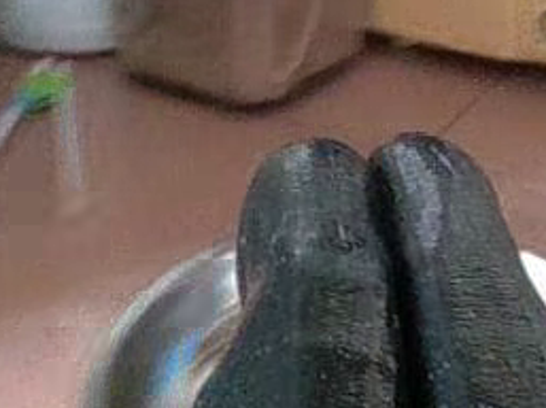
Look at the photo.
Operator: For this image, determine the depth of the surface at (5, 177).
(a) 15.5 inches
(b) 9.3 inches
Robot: (a)
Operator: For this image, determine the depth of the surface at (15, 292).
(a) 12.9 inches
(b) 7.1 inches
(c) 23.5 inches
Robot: (a)
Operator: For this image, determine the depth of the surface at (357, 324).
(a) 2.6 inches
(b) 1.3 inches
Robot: (a)
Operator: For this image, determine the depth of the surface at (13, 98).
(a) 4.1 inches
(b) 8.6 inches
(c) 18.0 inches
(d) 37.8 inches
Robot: (c)
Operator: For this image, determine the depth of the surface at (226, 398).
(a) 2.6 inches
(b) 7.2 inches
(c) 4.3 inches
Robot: (a)
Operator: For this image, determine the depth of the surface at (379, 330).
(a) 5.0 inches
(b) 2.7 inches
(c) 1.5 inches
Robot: (b)
